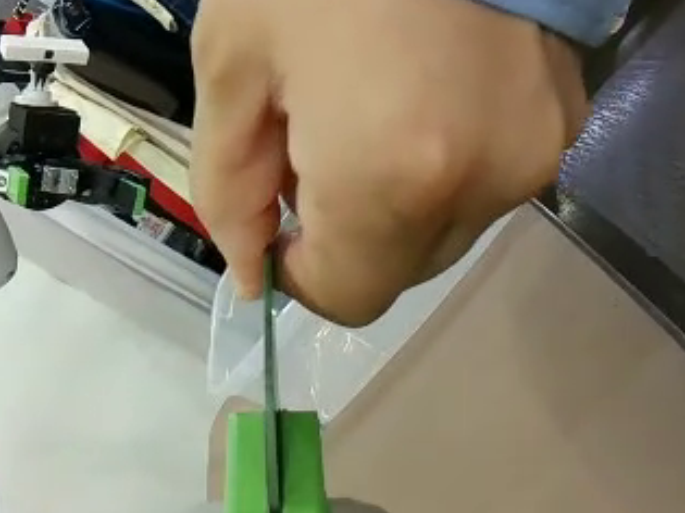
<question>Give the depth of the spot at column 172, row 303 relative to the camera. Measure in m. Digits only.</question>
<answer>2.03</answer>
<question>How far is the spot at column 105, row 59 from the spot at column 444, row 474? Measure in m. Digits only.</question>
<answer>1.49</answer>
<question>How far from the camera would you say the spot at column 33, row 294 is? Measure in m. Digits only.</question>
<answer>1.77</answer>
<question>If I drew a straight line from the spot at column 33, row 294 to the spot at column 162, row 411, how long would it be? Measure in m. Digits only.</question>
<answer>0.44</answer>
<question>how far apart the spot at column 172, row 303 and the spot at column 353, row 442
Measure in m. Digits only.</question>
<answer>1.51</answer>
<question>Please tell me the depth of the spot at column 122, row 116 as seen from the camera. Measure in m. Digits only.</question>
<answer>1.74</answer>
